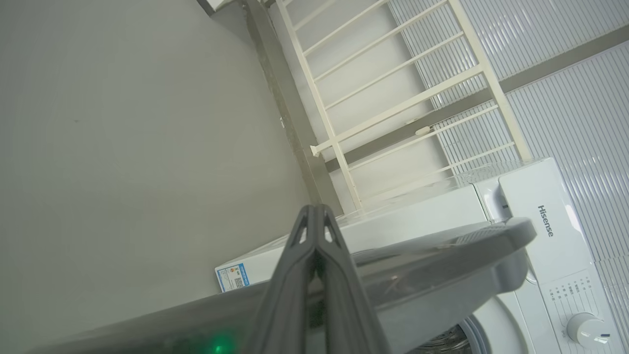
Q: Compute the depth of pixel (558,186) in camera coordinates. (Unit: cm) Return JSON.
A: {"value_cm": 26.1}
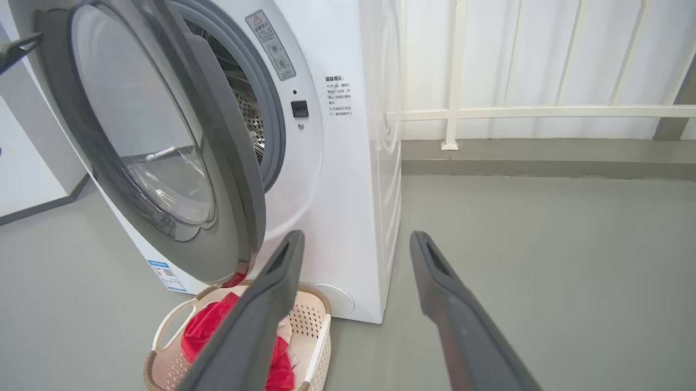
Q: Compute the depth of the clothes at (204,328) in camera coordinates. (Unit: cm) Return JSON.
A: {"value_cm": 43.8}
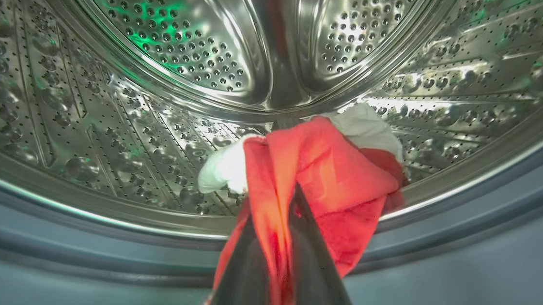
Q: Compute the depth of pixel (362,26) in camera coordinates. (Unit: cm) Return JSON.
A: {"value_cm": 32.7}
